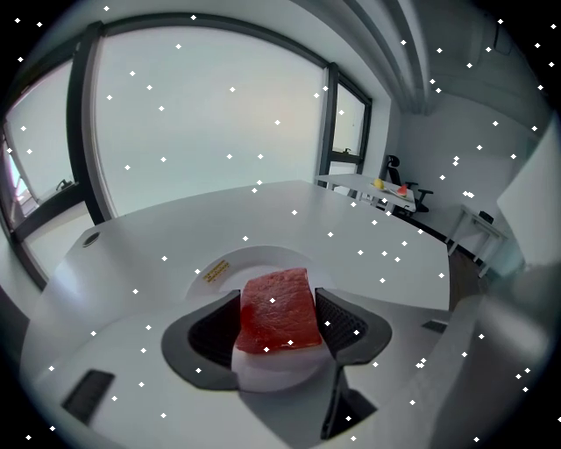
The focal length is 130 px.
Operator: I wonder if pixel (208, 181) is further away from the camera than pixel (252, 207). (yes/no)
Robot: yes
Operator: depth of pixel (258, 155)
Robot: 80.4 cm
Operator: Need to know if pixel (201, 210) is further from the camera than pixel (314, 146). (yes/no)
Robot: no
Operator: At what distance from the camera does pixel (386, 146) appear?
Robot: 127.2 cm
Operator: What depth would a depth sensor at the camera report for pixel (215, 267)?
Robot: 15.3 cm
